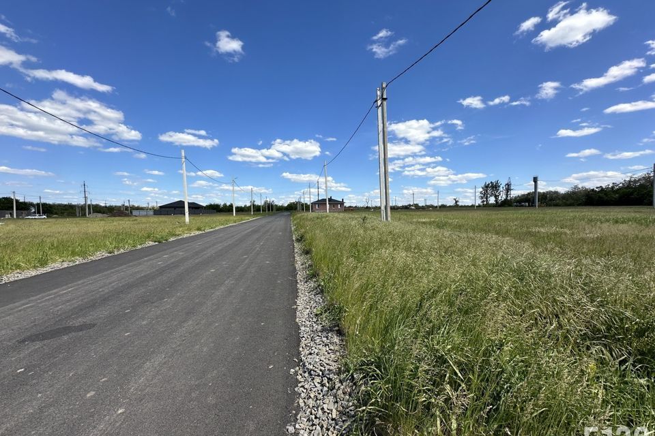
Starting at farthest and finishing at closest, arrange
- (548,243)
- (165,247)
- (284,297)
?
(165,247) > (548,243) > (284,297)

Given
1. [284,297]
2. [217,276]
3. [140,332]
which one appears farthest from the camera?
[217,276]

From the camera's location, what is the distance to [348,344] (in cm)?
308

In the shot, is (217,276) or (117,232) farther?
(117,232)

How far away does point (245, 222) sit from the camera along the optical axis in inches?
1421

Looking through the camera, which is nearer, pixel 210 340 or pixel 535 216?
pixel 210 340

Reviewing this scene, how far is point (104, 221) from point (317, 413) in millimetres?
52718

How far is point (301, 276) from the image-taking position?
6.80 meters

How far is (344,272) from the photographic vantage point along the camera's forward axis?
4984 millimetres

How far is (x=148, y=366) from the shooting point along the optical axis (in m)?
2.87

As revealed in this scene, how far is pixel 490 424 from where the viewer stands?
5.36 ft

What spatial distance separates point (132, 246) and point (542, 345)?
14.6m

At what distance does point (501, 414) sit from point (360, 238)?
691cm

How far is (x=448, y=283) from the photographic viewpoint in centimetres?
366

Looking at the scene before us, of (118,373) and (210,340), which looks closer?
(118,373)

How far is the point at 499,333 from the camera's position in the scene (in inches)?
95.3

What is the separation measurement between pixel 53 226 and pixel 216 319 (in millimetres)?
32595

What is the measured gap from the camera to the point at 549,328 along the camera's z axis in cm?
261

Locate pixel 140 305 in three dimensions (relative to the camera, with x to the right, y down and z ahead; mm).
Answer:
(-3408, 1595, 4695)

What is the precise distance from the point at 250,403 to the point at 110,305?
4059mm

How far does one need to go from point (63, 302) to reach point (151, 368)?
3.73 metres

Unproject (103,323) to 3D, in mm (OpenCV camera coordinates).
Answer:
(-3451, 1623, 3973)

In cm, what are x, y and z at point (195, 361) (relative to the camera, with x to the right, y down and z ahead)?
(-152, 165, 296)
